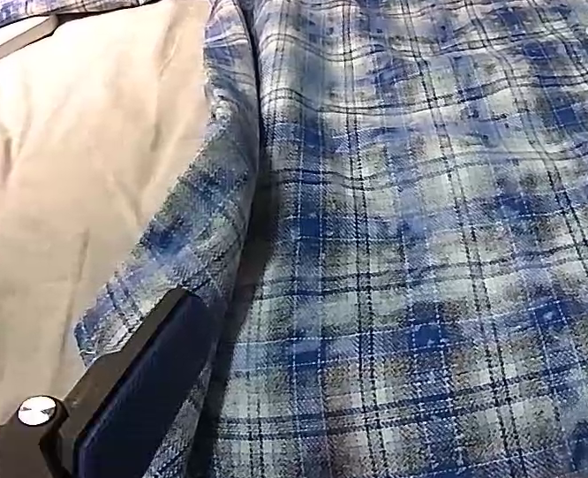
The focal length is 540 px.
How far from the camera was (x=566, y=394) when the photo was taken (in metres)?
0.151

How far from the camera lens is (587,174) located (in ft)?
0.662

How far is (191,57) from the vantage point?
1.148 feet

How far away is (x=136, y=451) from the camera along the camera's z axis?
0.087 meters

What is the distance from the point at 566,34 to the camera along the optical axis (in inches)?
10.49

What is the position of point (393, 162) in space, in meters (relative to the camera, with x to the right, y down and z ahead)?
(0.044, -0.034, 0.239)

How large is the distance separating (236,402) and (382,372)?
0.054 m

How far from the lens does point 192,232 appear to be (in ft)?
0.652

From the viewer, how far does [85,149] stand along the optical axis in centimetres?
30.8

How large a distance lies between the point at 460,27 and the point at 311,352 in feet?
0.705

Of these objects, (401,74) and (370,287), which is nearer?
(370,287)

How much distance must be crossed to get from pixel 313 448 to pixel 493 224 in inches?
4.35

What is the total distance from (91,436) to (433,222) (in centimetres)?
16.8

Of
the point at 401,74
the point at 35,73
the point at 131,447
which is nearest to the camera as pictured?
the point at 131,447

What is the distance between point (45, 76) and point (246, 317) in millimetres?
294

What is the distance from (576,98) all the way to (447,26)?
10.1 cm

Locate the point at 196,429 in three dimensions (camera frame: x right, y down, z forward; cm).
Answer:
(-3.9, 7.0, 19.1)

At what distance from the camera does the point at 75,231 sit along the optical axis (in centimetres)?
26.5

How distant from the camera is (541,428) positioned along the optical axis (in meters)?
0.151

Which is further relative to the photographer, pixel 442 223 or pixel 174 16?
pixel 174 16

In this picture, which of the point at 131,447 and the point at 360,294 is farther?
the point at 360,294

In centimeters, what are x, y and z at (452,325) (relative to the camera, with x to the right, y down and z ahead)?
(5.4, 3.1, 18.3)

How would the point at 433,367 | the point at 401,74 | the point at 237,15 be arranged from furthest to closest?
the point at 237,15
the point at 401,74
the point at 433,367
